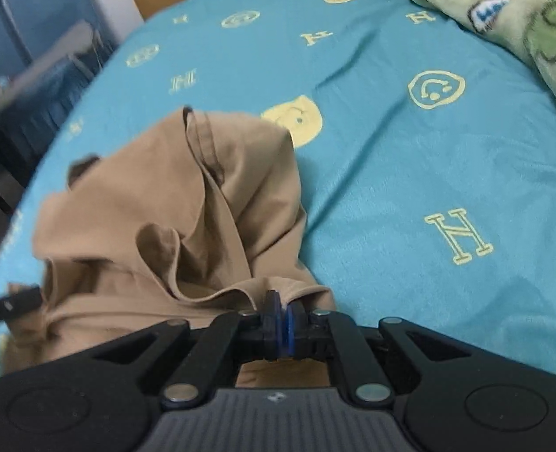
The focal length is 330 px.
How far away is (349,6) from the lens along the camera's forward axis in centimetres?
48.3

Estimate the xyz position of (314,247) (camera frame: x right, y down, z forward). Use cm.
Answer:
(2.4, 1.4, 22.0)

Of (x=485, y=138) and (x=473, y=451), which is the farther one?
(x=485, y=138)

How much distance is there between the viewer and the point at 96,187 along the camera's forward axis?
0.20m

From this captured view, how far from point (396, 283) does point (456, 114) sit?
0.664ft

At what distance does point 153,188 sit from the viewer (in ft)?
0.62

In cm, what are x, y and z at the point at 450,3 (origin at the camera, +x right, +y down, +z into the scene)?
(26.1, -33.5, 35.7)

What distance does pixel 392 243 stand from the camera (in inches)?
8.38

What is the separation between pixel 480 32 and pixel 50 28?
4.593 ft

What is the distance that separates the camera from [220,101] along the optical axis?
356 millimetres

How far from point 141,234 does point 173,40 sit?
546 mm

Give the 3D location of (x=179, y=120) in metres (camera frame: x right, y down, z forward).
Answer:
(-0.060, -0.064, 0.186)

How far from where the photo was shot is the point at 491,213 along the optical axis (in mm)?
216

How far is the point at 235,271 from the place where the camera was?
0.17 meters

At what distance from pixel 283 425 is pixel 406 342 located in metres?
0.04

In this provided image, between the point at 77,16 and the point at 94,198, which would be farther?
the point at 77,16

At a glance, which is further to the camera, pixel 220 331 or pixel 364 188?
pixel 364 188

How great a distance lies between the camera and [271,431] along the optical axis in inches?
1.84

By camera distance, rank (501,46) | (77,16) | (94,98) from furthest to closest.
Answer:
(77,16) → (94,98) → (501,46)

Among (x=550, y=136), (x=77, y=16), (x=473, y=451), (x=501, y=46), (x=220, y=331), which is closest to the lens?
(x=473, y=451)

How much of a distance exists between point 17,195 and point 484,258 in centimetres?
168.6

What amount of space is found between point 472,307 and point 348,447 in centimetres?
17.3

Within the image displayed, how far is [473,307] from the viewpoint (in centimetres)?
17.5
